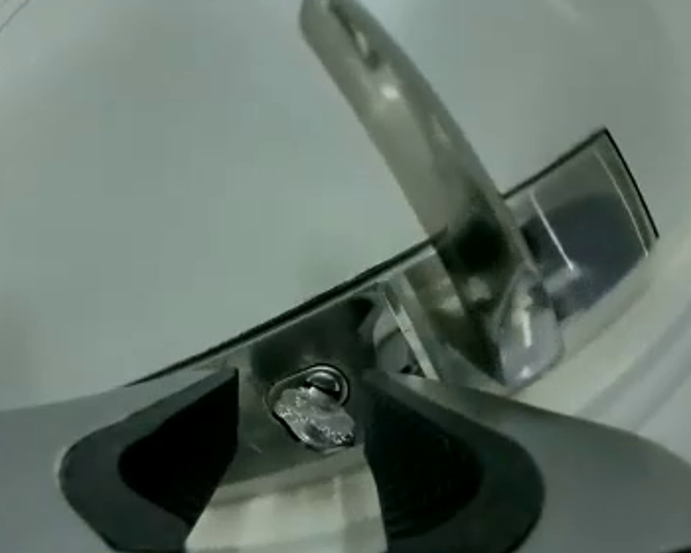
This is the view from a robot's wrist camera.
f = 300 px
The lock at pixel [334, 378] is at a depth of 0.133 metres.
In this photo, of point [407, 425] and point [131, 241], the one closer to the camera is point [407, 425].
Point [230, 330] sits 0.143 metres from the camera.
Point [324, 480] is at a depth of 0.136 metres.
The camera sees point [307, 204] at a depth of 0.142 metres.
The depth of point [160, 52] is 0.136 metres.
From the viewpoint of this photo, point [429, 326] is 0.130 metres away.
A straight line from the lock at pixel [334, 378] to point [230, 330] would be 0.057 metres long.
